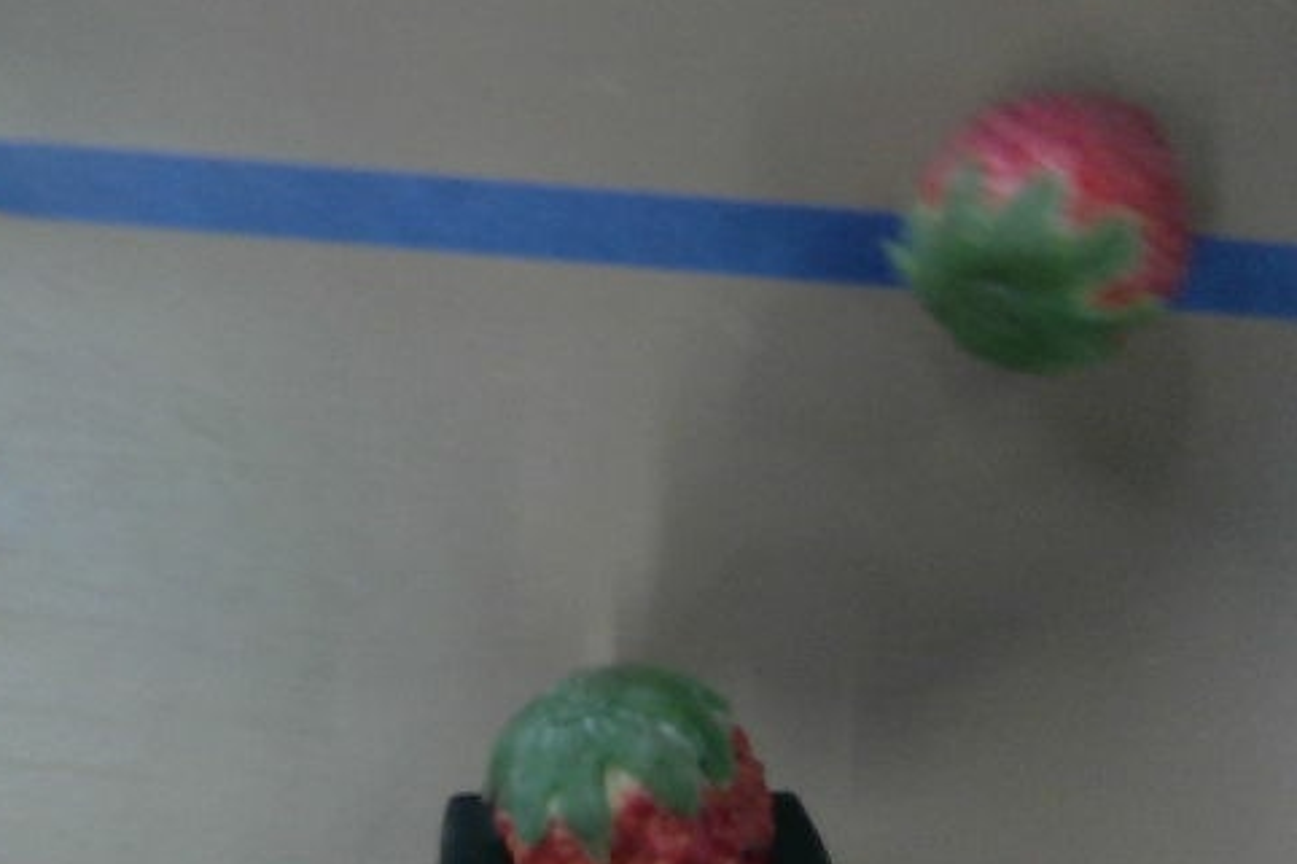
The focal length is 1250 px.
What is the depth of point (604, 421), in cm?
17.3
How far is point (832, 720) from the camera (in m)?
0.180
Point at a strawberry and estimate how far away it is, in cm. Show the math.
Position in the image: (628, 795)
Edges: (509, 850), (769, 791)
Size in the image = √((769 − 509)² + (850 − 791)²) = 267 px
Physical size ≈ 2.9 cm
Depth = focal length × physical size ÷ size in the image = 1250 × 2.9 ÷ 267 = 13.6 cm
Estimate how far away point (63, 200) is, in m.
0.169
